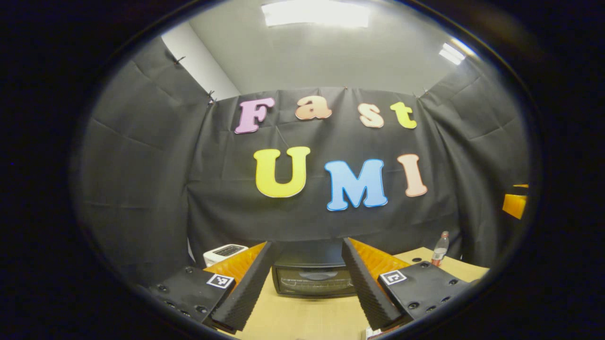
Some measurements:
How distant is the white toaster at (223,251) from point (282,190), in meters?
0.514 m

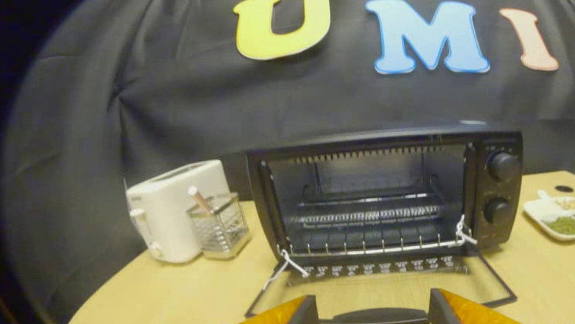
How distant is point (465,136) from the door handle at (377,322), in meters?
0.268 m

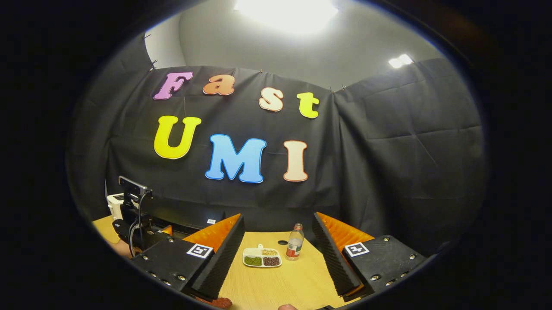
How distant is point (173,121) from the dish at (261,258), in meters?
0.991 m

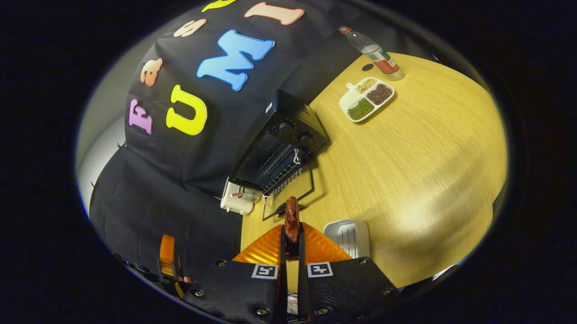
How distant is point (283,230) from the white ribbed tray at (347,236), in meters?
0.162 m

